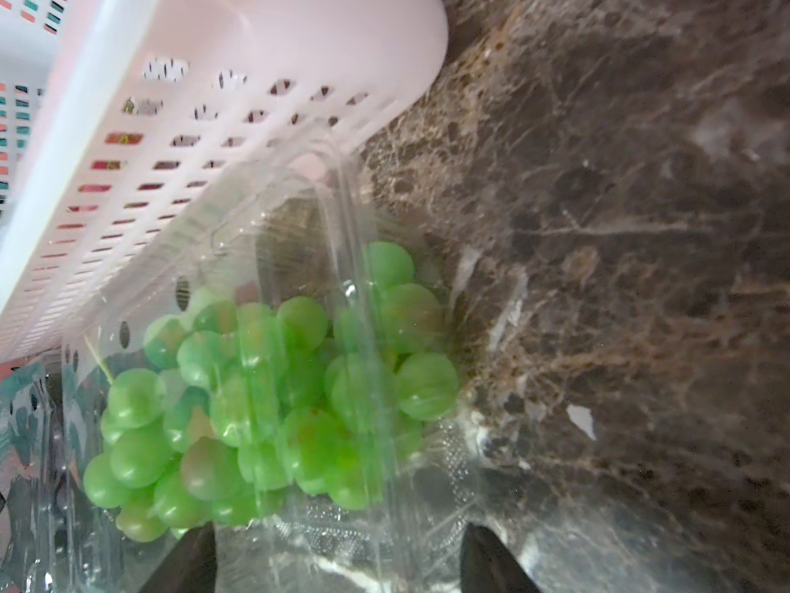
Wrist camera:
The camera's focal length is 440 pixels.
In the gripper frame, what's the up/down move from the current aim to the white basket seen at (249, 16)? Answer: Up 9.4 centimetres
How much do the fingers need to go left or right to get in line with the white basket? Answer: Left 1.6 centimetres
